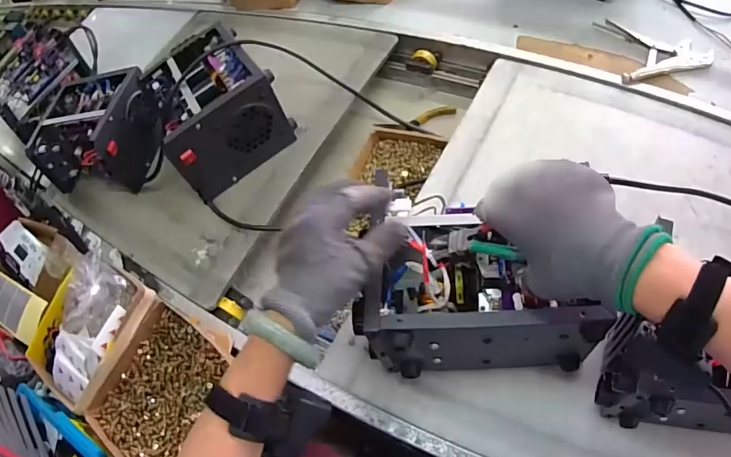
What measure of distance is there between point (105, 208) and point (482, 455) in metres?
0.78

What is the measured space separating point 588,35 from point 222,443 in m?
0.85

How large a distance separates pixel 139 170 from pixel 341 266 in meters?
0.64

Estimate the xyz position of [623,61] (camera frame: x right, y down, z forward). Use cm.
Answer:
(43.8, -29.0, 72.6)

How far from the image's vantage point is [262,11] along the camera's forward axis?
105.6 centimetres

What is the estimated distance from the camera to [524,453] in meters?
0.48

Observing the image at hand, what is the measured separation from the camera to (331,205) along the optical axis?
1.388 feet

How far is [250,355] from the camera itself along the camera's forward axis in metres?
0.38

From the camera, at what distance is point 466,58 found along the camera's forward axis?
2.765ft

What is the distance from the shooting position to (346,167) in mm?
815

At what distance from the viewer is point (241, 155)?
0.77 metres

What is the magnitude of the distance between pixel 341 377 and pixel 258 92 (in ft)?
1.38

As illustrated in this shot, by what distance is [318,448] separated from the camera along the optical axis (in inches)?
35.27

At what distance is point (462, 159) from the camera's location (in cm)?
70.6

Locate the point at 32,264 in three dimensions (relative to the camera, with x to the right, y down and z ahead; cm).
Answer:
(-64.1, 7.0, 78.2)

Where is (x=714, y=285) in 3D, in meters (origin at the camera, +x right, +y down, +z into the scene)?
(0.225, 0.039, 0.261)
